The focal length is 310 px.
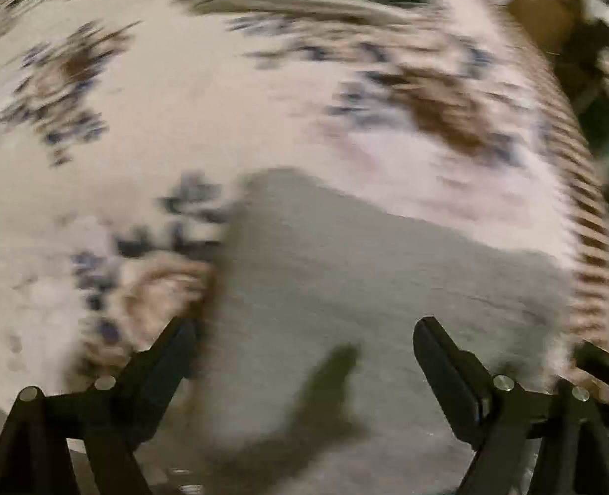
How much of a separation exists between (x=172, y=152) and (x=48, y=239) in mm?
147

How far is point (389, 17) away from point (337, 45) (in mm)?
106

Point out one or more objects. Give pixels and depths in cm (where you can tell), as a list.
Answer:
- grey fuzzy pants (378,294)
- bed (210,137): 25.2 cm

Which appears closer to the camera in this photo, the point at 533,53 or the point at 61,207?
the point at 61,207

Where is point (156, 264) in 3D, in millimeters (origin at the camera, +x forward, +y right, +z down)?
(226, -119, 14)

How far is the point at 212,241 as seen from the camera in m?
0.24

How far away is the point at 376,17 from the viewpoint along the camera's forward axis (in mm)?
317

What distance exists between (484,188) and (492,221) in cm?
3.8

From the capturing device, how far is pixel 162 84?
25.5 cm

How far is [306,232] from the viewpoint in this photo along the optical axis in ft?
0.81

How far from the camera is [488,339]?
235 mm

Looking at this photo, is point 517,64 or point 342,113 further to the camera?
point 517,64

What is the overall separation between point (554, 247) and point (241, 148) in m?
0.39

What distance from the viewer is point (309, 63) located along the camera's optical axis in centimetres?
28.8

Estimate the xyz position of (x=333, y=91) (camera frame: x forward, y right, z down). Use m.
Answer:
(0.284, 0.030, -0.160)

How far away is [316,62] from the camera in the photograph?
290 millimetres

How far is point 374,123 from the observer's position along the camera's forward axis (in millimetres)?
283
